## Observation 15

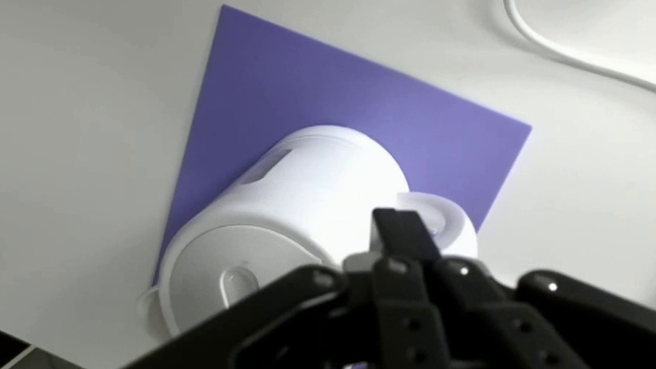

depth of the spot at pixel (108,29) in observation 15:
47 cm
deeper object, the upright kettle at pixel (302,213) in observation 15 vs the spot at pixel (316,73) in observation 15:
The spot at pixel (316,73) in observation 15
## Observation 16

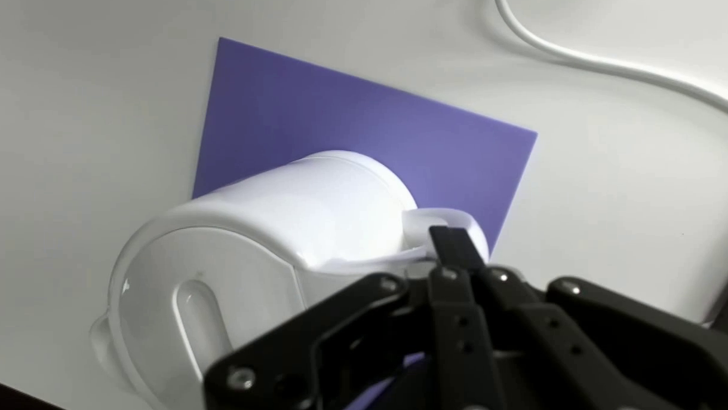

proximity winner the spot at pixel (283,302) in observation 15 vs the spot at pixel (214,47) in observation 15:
The spot at pixel (283,302) in observation 15
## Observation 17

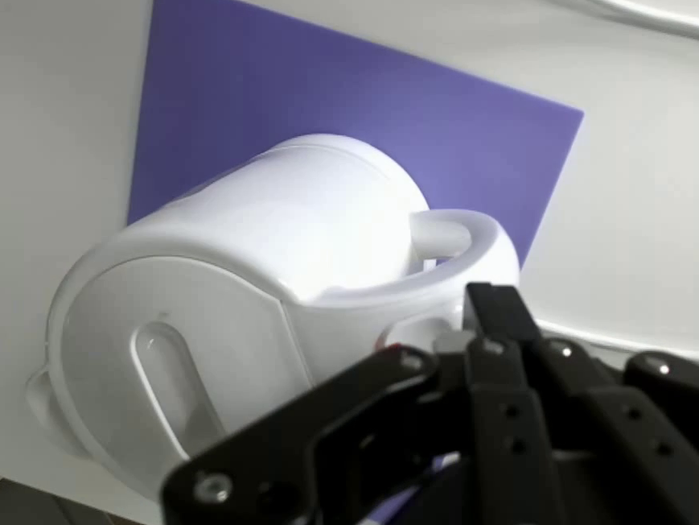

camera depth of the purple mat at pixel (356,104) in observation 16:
34 cm
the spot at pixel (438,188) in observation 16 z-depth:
34 cm
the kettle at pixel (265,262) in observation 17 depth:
20 cm
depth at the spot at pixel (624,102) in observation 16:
29 cm
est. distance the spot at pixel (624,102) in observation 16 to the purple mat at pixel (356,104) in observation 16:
19 cm
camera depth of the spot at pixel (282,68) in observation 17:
35 cm
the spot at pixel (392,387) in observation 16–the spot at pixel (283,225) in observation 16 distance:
11 cm
